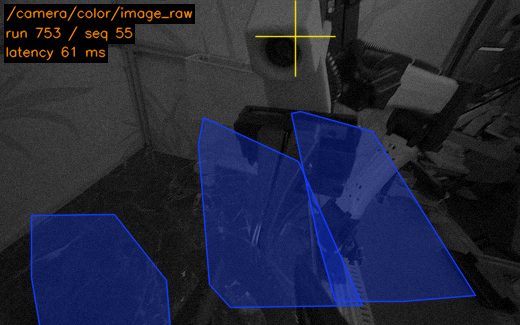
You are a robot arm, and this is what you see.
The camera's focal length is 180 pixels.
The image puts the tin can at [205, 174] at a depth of sixty-two centimetres.
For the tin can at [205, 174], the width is seven centimetres.
